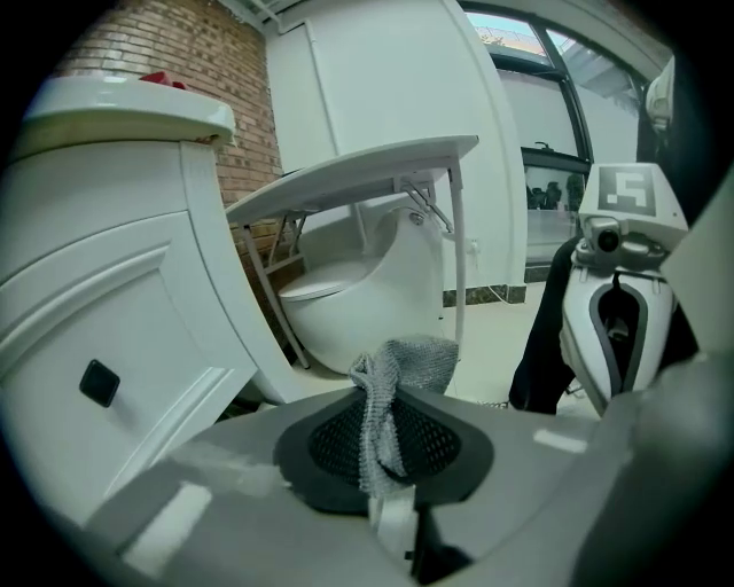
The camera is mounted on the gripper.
The camera is separated from the surface at <350, 441> by 0.077 meters.
The camera's distance to the surface at <461, 265> is greater than its distance to the cloth at <397, 380> by 0.392 meters.
The photo places the surface at <367, 275> at a depth of 0.509 meters.
Relative to the camera, the folding table at <354, 171> sits at a depth of 0.387 meters.
Of the pair the surface at <296, 391> and the surface at <223, 188>, the one farther out is the surface at <223, 188>.
